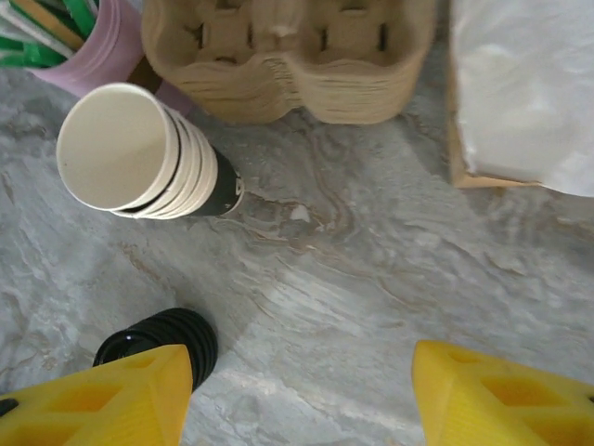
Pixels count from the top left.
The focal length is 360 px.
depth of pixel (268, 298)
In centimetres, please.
It's 39.5 centimetres away.
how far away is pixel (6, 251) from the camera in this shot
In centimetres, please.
Roughly 48.0 centimetres from the viewpoint.
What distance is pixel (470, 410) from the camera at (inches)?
Estimated at 2.5 inches.
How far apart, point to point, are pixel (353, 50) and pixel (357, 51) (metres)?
Estimated: 0.004 metres.
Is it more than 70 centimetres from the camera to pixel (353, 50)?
no
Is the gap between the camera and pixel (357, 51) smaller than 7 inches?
no
